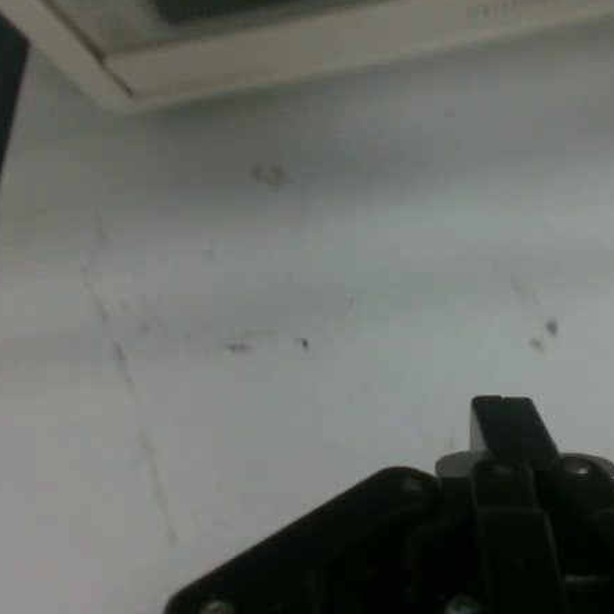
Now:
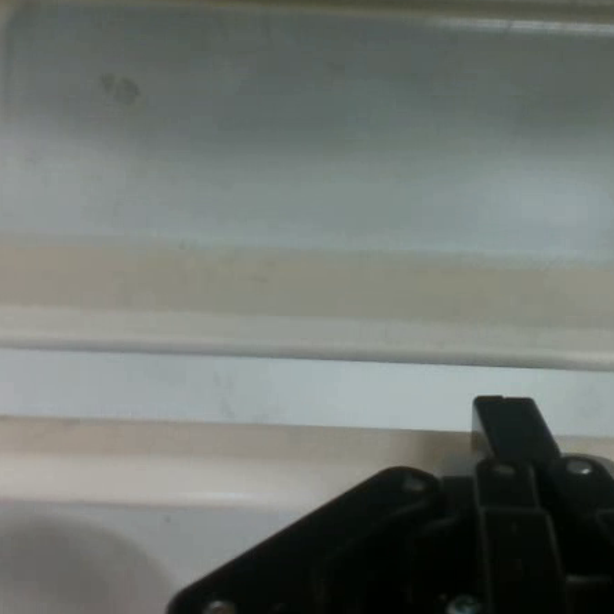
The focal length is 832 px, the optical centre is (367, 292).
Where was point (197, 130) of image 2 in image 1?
[342, 197]
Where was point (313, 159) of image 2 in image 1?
[448, 199]
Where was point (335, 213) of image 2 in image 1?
[478, 242]
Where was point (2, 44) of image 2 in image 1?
[163, 162]
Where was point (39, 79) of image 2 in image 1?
[201, 184]
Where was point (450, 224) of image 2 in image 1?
[583, 229]
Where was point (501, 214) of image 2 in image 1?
out of view
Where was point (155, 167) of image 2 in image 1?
[314, 237]
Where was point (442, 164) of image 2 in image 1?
[563, 177]
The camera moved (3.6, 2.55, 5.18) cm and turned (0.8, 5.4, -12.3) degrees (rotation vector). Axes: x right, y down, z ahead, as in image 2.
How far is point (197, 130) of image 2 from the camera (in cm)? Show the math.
Same point in image 1: (342, 197)
Lens distortion: small
With the camera's turn undone = (342, 197) rotated by (-0.8, -5.4, 12.3) degrees = (284, 197)
Parallax in x = 284 - 197 = 87 px
Pixels from centre = 284 - 367 = -83 px
Depth = (focal length × move right - pixels from centre × move ahead) / parallax = (832 × 3.6 - (-83) × 5.18) / 87 = (2995.2 - (-429.94)) / 87 = 3425.14 / 87 = 39.4 cm
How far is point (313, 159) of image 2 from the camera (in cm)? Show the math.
Same point in image 1: (448, 199)
Lens distortion: small
With the camera's turn undone = (448, 199) rotated by (-0.8, -5.4, 12.3) degrees = (386, 222)
Parallax in x = 386 - 313 = 73 px
Pixels from centre = 386 - 367 = 19 px
Depth = (focal length × move right - pixels from centre × move ahead) / parallax = (832 × 3.6 - 19 × 5.18) / 73 = (2995.2 - 98.42) / 73 = 2896.78 / 73 = 39.7 cm
